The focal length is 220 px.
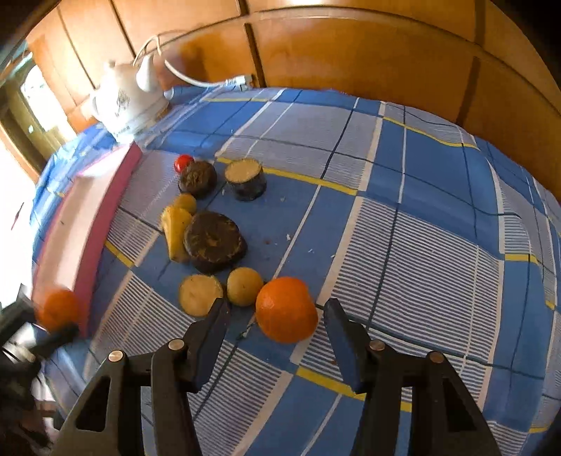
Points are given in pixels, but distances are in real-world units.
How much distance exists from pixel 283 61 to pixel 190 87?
26.0 centimetres

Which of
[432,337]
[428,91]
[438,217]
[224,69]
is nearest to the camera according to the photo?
[432,337]

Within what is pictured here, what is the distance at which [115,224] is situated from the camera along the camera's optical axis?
0.214 m

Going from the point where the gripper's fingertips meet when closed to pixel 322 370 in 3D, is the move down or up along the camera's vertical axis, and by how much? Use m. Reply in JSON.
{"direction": "down", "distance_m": 0.045}

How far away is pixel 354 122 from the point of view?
9.19 inches

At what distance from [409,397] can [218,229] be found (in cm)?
18.7

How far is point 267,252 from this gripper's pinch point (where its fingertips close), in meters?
0.052

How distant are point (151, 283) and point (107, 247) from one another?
97 millimetres

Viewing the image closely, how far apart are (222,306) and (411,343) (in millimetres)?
128

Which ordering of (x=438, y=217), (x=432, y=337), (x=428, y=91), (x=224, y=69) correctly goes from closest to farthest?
(x=432, y=337) < (x=438, y=217) < (x=428, y=91) < (x=224, y=69)

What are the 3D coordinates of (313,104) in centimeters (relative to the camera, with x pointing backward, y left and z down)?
(-26.8, -5.6, -20.9)

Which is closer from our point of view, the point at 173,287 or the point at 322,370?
the point at 322,370

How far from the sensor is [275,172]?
0.690 ft

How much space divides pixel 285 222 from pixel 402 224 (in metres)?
0.102

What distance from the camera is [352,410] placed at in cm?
10.3

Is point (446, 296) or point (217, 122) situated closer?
point (446, 296)

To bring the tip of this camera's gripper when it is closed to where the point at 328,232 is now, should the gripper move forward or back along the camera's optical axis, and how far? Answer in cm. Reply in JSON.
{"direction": "forward", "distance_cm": 4.1}

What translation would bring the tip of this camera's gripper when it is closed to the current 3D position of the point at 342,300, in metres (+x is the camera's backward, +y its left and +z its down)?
(-0.013, -0.045, 0.002)

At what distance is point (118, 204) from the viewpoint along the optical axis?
230mm

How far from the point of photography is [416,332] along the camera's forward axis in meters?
0.120

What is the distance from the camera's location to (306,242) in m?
0.169

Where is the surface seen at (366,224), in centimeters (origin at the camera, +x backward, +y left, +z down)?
(-16.7, -7.4, -1.7)

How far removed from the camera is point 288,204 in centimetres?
18.9

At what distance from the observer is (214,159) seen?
237 mm

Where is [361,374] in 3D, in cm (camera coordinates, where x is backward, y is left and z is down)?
(-6.4, -3.1, 4.7)

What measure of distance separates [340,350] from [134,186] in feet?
0.994
